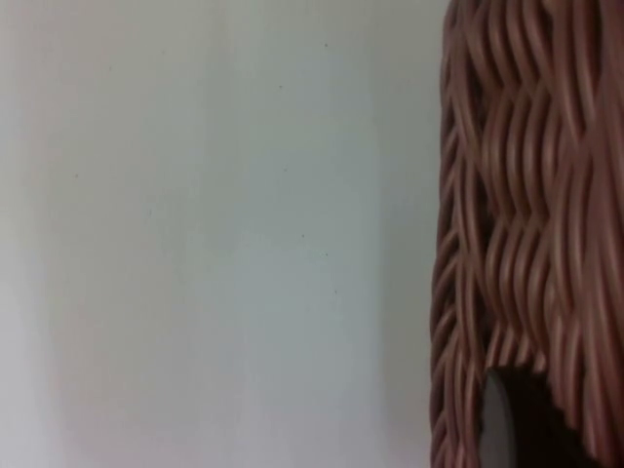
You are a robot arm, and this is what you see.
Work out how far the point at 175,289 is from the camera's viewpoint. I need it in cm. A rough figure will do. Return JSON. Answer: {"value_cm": 25}
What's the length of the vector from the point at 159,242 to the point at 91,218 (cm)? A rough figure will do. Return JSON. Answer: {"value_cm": 3}
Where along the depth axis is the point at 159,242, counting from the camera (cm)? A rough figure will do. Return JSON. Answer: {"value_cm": 25}
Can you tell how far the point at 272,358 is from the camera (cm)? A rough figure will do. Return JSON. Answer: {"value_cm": 28}
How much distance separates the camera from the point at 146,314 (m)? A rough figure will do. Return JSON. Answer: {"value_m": 0.25}
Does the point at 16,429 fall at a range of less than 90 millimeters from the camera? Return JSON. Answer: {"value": false}
